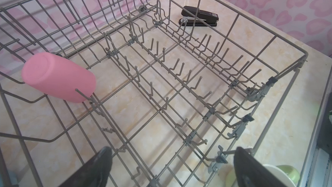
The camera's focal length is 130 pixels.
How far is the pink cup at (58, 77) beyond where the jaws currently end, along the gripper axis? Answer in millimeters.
about 145 mm
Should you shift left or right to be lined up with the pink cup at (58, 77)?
left
